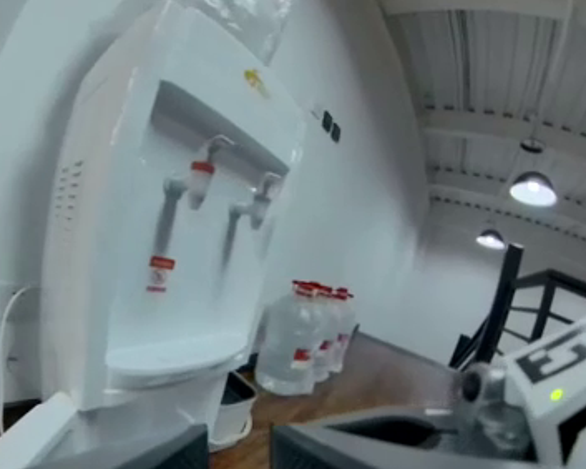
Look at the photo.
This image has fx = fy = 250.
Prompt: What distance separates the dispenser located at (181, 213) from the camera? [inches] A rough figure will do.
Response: 11

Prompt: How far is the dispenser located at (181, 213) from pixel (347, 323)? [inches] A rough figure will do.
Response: 51

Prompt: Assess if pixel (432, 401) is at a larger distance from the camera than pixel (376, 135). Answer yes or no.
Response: No.

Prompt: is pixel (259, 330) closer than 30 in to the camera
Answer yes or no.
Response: No.

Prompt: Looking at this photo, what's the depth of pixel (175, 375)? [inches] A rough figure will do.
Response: 9

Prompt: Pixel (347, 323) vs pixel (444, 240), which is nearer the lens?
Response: pixel (347, 323)

